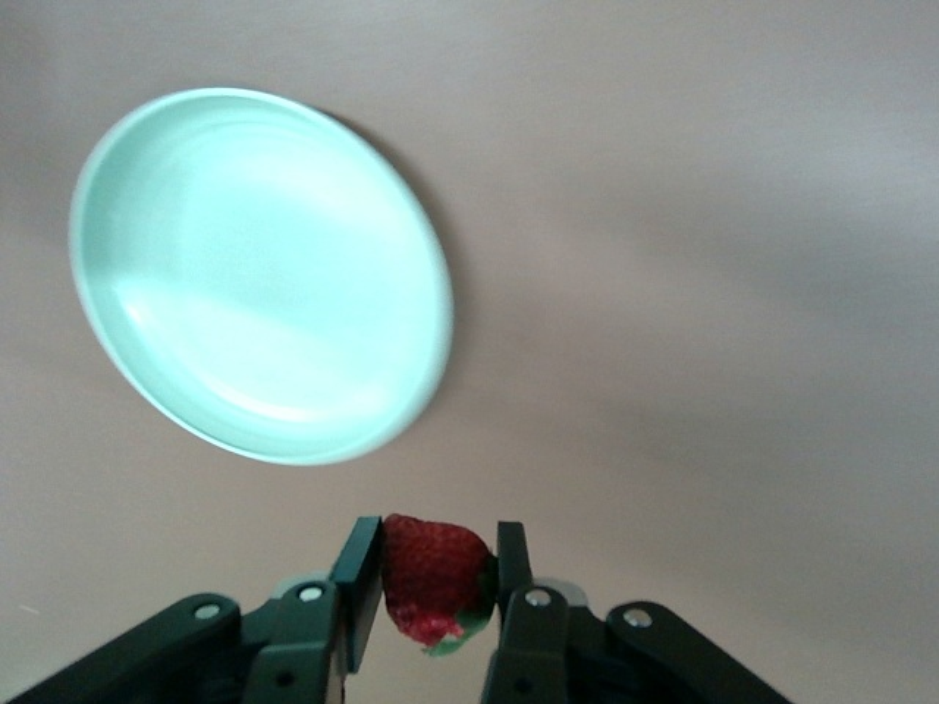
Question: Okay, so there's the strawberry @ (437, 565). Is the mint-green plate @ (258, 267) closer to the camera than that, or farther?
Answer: Farther

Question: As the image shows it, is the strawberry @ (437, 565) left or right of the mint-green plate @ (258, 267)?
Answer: Right

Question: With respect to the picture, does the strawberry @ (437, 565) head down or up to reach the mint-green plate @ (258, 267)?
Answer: Up

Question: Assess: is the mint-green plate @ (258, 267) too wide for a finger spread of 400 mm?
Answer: No

